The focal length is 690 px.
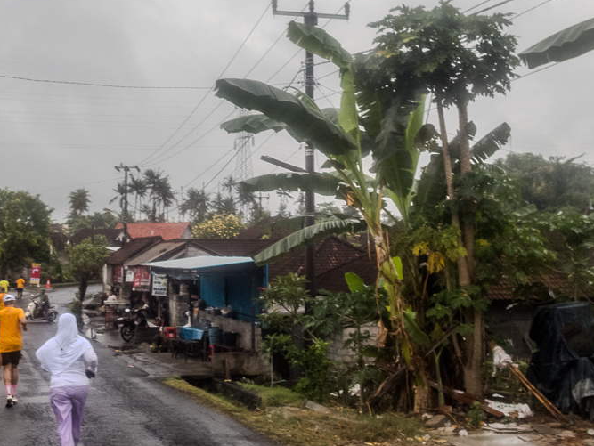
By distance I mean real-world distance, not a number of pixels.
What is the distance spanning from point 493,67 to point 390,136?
1832 millimetres

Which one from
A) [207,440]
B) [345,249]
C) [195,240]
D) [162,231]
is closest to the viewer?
[207,440]

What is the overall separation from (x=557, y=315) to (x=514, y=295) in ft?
3.27

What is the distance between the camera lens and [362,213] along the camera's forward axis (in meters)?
11.4

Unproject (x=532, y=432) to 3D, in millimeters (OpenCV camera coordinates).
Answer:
(3318, 2964, 9972)

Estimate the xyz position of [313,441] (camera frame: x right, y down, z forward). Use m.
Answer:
(0.21, 2.96, 9.29)

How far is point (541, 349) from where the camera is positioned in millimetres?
11352

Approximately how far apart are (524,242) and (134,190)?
64408 mm

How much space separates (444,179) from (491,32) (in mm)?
2287

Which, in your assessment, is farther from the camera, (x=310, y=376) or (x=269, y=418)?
(x=310, y=376)

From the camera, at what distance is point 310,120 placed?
10136 millimetres

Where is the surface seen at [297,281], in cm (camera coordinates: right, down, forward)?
(-1, 127, 1485)

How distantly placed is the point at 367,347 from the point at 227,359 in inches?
232

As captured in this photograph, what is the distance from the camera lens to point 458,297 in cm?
1057

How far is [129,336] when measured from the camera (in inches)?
976

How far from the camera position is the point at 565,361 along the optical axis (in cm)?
1091

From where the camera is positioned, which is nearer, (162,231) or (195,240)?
(195,240)

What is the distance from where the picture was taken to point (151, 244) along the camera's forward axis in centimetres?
4395

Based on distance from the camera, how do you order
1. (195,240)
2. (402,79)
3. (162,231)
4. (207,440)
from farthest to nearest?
1. (162,231)
2. (195,240)
3. (402,79)
4. (207,440)

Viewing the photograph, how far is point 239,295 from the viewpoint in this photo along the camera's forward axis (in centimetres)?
2034

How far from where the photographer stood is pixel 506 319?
18.0m

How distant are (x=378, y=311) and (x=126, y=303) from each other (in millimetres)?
23976

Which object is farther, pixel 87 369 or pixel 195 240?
pixel 195 240
